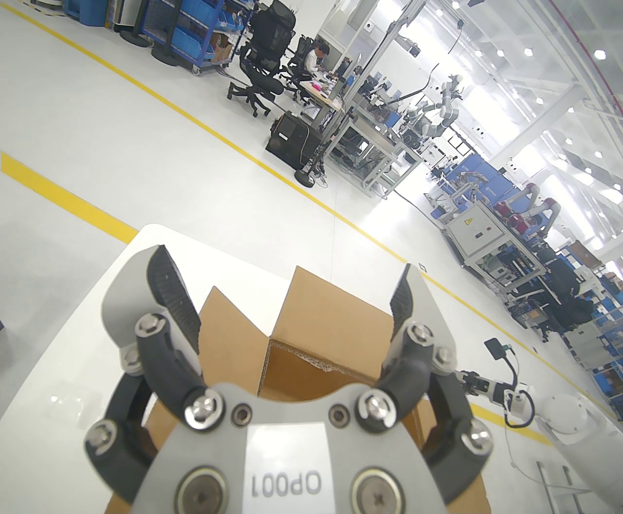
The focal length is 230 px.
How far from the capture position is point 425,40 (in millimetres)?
4914

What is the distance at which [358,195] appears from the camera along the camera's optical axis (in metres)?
3.49

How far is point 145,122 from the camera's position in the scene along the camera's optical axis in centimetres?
182.9

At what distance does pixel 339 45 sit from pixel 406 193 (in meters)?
3.63

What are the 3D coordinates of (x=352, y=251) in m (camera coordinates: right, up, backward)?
(0.567, 0.029, -2.362)

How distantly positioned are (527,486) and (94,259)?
3494mm

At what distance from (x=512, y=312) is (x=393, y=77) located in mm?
5509

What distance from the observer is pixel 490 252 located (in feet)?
12.90

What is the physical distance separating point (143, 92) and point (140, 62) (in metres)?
0.76

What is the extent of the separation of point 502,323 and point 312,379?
4.56 meters

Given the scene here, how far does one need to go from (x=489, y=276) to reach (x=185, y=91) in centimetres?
553.3

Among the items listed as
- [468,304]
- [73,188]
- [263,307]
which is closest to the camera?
[263,307]

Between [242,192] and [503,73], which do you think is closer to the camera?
[242,192]

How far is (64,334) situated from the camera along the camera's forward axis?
0.34 metres

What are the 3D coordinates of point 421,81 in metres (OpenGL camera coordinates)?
(2.876, 3.996, -5.130)

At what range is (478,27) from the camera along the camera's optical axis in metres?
4.64

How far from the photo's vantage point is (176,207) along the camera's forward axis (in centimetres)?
151.0

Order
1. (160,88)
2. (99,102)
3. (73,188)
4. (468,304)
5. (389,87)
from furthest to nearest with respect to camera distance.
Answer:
(389,87) → (468,304) → (160,88) → (99,102) → (73,188)

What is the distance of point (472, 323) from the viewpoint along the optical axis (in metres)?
2.91

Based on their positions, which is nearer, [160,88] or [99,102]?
[99,102]

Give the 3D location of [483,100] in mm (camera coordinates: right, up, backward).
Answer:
(4790, 3938, -5600)

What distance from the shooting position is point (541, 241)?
391.9cm

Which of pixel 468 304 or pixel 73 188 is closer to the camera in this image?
pixel 73 188
